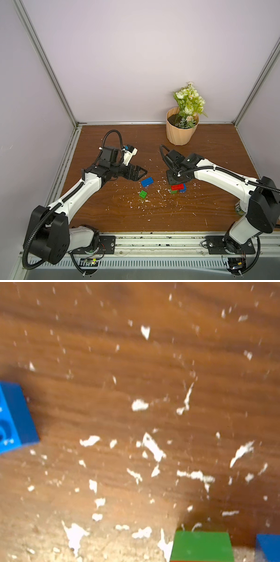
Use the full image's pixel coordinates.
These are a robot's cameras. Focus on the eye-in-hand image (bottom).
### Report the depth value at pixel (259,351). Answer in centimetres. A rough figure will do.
17cm

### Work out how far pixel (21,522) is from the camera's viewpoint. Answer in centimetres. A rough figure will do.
20cm

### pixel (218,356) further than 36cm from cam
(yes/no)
no

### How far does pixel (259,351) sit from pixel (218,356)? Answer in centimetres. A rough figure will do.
2cm

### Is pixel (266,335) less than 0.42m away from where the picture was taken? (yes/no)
yes

